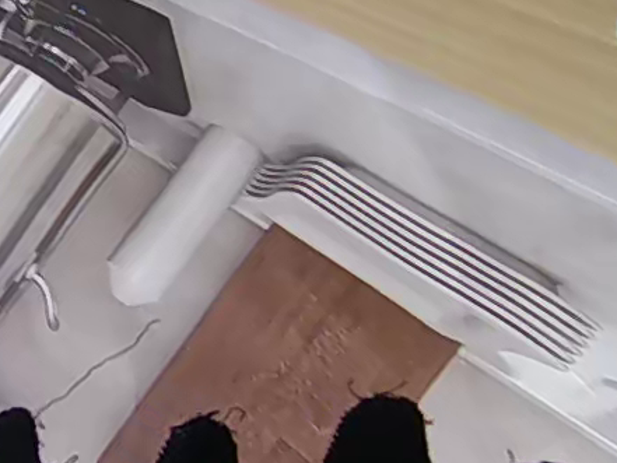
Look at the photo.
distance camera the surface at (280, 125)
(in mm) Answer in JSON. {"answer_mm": 634}
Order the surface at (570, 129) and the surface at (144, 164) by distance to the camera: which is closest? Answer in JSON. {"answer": "surface at (570, 129)"}
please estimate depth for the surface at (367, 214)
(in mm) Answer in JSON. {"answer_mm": 590}
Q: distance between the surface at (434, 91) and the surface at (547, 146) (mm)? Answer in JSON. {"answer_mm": 83}
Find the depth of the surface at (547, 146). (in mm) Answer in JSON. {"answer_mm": 554}
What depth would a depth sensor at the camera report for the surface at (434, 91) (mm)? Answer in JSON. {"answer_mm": 585}
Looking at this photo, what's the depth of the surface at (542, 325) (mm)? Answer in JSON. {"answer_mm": 558}
